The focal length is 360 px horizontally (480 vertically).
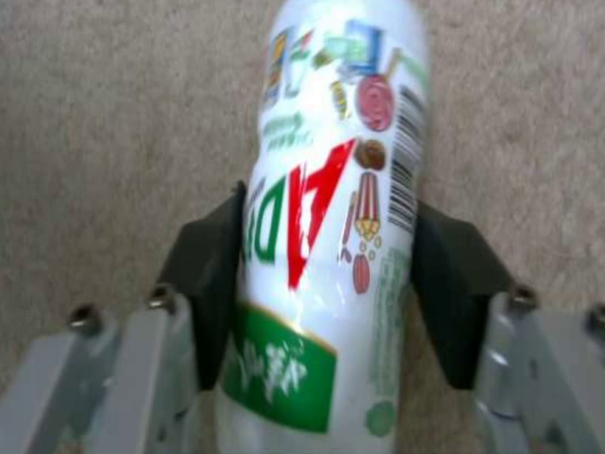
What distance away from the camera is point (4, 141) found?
0.16 meters

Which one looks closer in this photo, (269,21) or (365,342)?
(365,342)

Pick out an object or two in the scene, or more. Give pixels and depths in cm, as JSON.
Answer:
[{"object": "small white bottle", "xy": [331, 205], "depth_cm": 9.8}]

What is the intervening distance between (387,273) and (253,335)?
0.130ft

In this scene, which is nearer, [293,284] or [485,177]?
[293,284]

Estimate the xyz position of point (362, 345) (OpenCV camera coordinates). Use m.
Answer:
(0.016, 0.024, 0.095)

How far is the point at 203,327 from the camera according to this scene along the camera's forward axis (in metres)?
0.09

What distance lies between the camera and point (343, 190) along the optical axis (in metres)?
0.10

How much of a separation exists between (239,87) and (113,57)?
6.0 cm

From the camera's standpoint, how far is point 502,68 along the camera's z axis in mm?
134

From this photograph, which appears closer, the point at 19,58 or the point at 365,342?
the point at 365,342

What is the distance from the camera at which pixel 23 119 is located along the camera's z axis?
0.519 ft

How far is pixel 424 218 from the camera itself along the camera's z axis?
110 mm

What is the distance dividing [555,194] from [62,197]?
0.19 metres

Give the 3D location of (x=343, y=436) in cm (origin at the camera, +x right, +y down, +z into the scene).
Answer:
(1.0, 4.1, 9.3)

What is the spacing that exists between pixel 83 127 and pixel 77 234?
35 mm

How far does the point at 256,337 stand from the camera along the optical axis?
9.9 cm

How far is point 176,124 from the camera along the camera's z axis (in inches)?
5.86
